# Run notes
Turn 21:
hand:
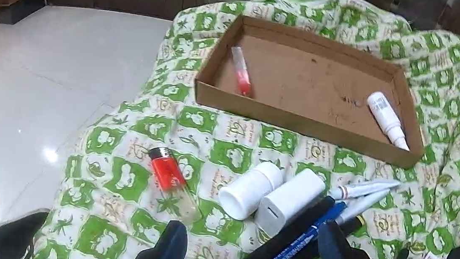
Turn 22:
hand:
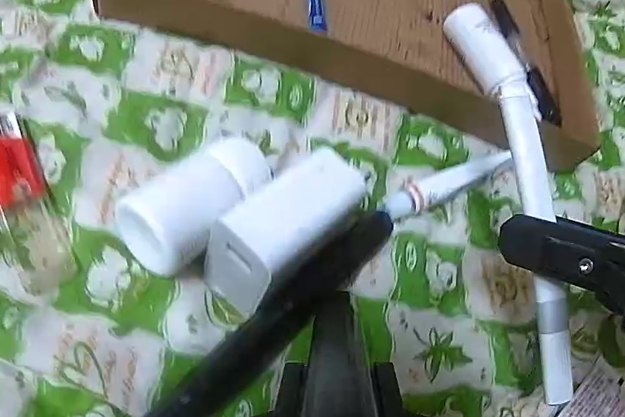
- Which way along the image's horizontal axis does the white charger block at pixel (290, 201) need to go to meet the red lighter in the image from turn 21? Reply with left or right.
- Left.
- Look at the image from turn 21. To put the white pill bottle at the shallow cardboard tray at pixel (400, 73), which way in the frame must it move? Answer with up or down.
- Up.
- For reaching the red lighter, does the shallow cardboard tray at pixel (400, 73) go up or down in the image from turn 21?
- Down.
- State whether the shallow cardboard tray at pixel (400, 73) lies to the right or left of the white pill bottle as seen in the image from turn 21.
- Right.
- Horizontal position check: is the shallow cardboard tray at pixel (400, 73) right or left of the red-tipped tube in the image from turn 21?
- Right.
